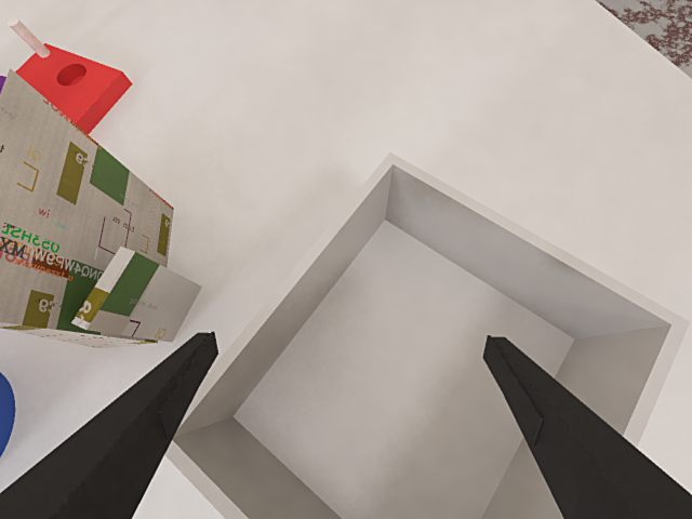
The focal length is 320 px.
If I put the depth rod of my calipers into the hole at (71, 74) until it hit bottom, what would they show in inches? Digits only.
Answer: 0.4
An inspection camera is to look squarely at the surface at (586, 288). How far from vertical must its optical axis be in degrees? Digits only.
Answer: 90
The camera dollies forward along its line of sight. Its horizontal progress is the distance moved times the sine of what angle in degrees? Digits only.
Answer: 20
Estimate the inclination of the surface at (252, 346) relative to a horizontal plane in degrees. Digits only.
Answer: 89
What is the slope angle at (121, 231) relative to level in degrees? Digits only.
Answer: 90
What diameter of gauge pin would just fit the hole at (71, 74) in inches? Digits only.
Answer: 0.9
